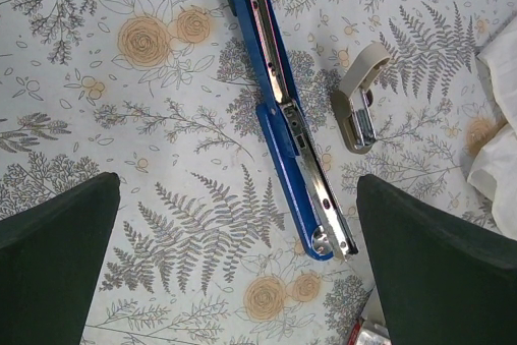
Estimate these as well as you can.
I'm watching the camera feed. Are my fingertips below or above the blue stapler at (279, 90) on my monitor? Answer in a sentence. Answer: The fingertips appear below the blue stapler at (279, 90) in the picture.
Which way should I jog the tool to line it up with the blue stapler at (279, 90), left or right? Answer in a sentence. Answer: From the hand's current position, the blue stapler at (279, 90) is to the right.
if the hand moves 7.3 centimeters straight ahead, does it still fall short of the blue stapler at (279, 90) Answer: yes
